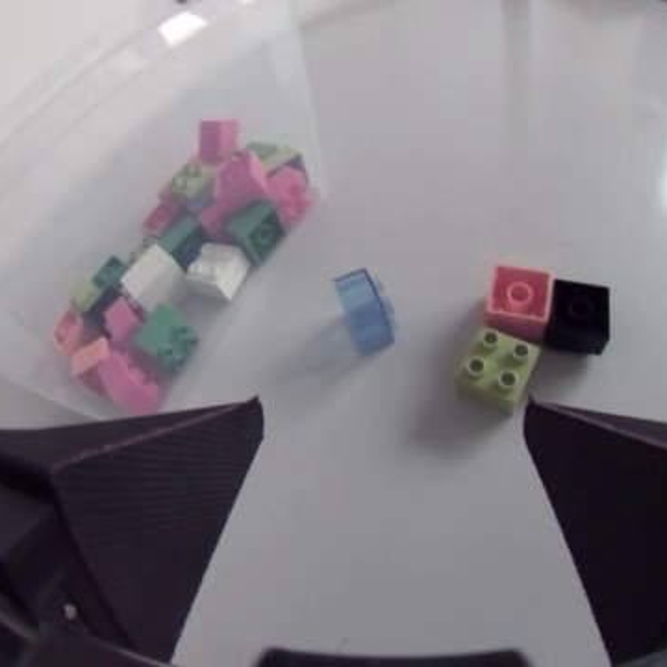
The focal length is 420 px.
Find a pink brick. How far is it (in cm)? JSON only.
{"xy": [514, 315], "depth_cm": 20.3}
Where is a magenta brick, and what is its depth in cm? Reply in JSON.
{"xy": [217, 130], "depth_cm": 19.2}
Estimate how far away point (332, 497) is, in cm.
18.8
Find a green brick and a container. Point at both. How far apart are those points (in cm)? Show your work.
Green brick: at (503, 358), depth ≈ 19.5 cm
Container: at (41, 202), depth ≈ 11.6 cm
Difference across the image ≈ 19.8 cm
Depth difference = 19.5 - 11.6 = 7.9 cm
Straight-line distance = √(difference across the image² + depth difference²) = √(19.8² + 7.9²) = 21.3 cm
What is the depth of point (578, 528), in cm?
7.4
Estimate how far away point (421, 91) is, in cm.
38.7
